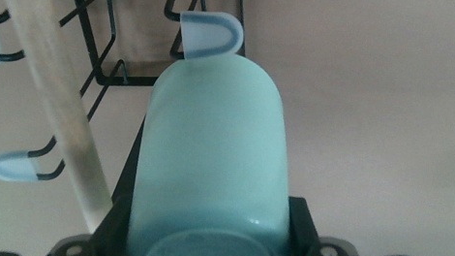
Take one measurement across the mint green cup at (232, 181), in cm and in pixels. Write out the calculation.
Physical size ≈ 5.6 cm
Endpoints: (136, 181), (287, 181)
Apparent size = 287 − 136 = 151 px
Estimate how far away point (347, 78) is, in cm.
32.8
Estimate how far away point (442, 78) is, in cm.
32.5
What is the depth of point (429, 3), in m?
0.291
